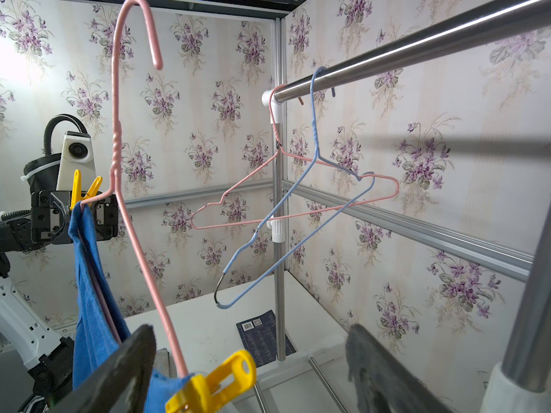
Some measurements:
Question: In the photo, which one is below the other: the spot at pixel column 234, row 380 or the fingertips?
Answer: The spot at pixel column 234, row 380.

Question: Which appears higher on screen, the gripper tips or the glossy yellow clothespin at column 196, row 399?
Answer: The gripper tips.

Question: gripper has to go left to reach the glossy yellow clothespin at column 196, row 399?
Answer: Yes.

